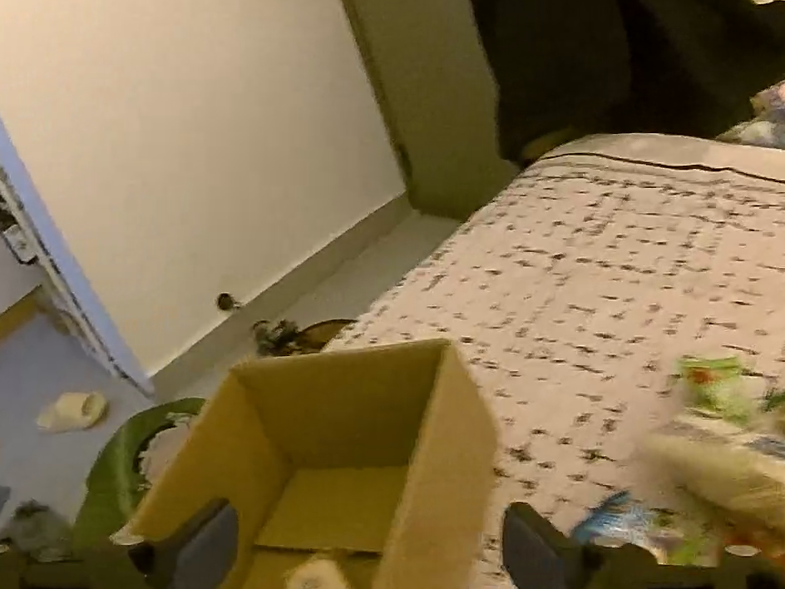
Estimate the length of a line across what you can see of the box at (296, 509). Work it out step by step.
True size ≈ 19.3 cm
Opposite edges: (140, 508), (487, 512)
Size in pixels = √((487 - 140)² + (512 - 508)²) = 347 px
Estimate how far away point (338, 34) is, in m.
1.531
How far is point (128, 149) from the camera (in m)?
1.269
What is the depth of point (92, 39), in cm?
113.2
